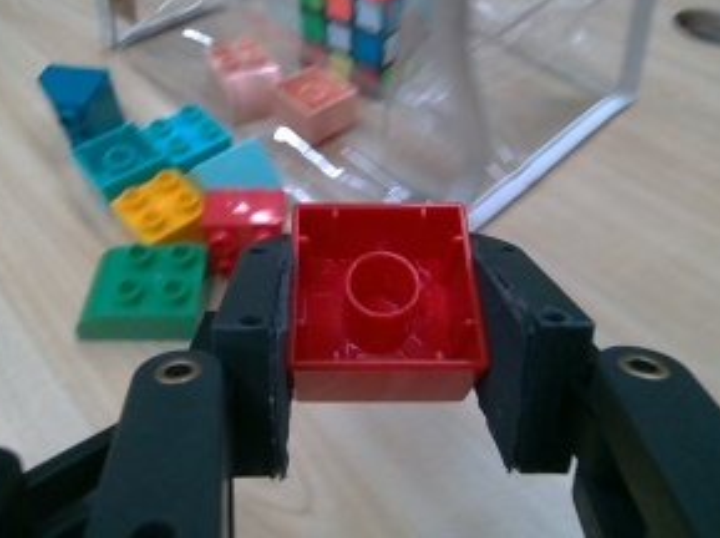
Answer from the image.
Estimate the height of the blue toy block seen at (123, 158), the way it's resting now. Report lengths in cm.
2.3 centimeters
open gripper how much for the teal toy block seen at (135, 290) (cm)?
4.3 centimeters
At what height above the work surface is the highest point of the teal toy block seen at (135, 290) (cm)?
2.3 centimeters
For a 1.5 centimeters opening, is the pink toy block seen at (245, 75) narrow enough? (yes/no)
no
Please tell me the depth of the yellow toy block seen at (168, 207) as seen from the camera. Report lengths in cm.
22.3 centimeters
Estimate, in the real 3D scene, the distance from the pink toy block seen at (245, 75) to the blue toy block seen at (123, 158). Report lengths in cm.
7.9 centimeters
